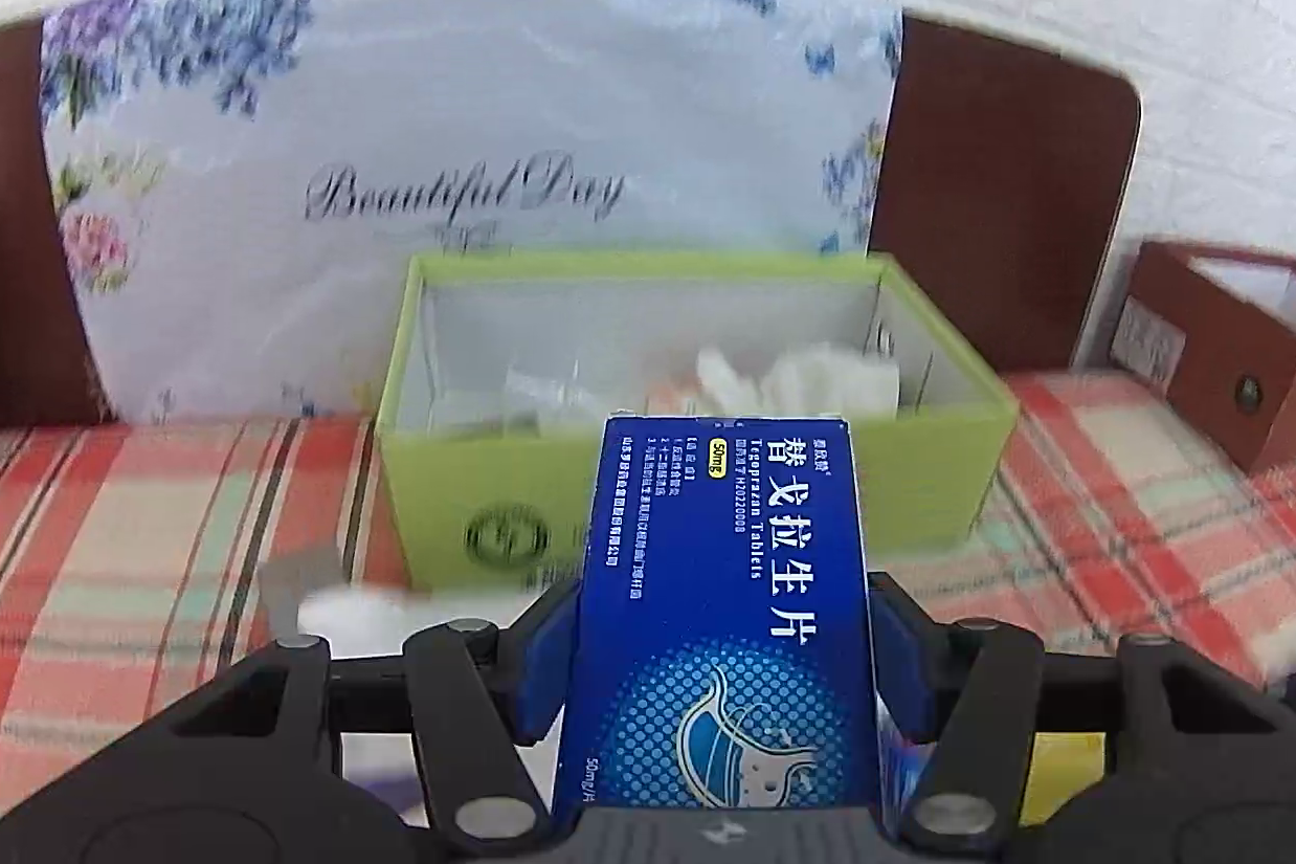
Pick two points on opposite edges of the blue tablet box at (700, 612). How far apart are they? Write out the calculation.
Real size ≈ 5.0 cm
Endpoints: (577, 618), (867, 606)
Apparent size = √((867 − 577)² + (618 − 606)²) = 290 px
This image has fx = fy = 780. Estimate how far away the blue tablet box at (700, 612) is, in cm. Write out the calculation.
Depth = focal length × real size / apparent size = 780 × 5.0 / 290 = 13.4 cm
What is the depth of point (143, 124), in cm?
30.2
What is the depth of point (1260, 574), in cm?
39.9
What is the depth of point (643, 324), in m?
0.448
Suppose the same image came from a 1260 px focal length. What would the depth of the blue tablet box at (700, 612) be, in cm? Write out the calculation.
Depth = focal length × real size / apparent size = 1260 × 5.0 / 290 = 21.7 cm
